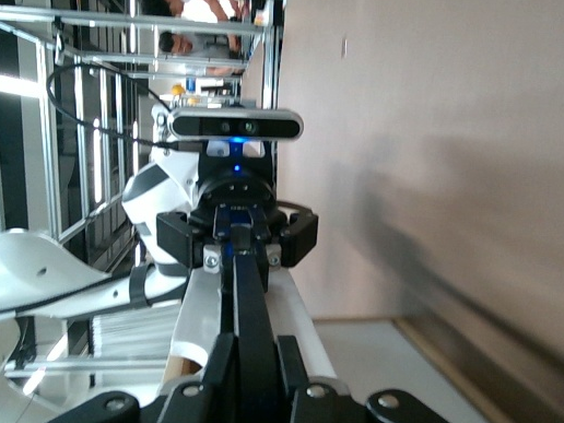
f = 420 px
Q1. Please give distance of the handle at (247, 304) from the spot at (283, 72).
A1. Approximately 1113 millimetres.

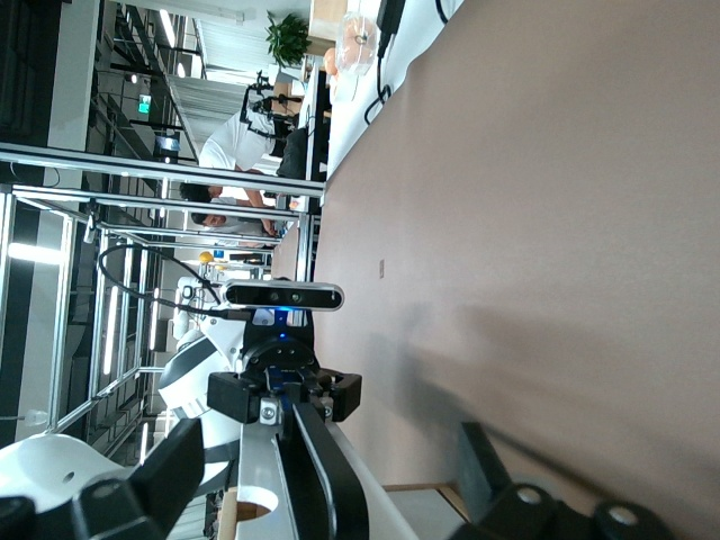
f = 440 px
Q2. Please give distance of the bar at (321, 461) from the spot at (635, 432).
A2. Approximately 162 millimetres.

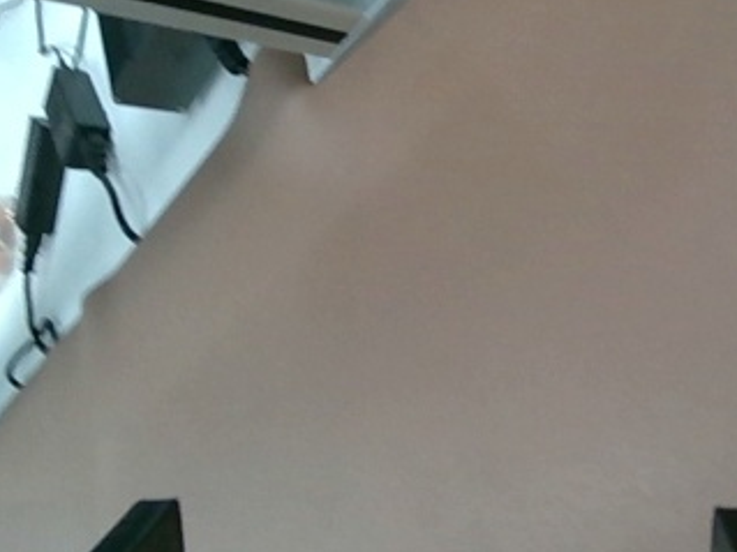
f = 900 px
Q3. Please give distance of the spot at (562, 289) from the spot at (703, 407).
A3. Approximately 74 millimetres.

